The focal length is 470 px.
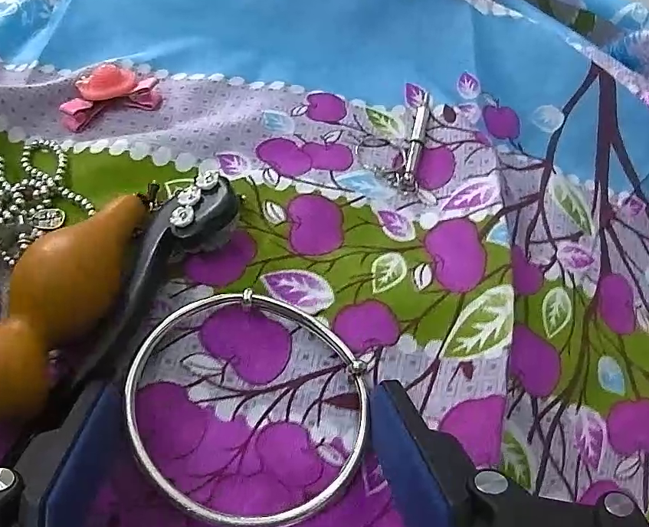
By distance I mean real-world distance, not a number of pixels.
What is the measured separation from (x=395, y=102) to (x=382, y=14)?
4.9 cm

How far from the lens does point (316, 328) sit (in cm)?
13.4

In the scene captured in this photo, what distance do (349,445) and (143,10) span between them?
0.21 m

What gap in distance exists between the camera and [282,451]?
0.12 metres

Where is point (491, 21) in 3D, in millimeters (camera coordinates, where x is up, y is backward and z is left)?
(113, -195, -85)

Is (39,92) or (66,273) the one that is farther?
(39,92)

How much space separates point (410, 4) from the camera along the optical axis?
0.20 m

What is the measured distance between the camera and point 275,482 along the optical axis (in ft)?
0.36

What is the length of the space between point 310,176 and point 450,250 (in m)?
0.06

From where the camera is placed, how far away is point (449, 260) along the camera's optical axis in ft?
0.47

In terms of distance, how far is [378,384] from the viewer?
0.12m

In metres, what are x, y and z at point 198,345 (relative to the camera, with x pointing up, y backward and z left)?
(-0.023, -0.128, 0.035)

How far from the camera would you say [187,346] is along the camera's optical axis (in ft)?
0.42

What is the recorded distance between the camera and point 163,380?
0.399 feet

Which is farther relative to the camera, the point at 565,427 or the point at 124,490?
the point at 565,427

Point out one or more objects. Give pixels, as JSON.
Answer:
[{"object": "silver bangle", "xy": [247, 412]}]

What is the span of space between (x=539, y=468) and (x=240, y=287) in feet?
0.35

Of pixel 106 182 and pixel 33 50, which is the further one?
pixel 33 50
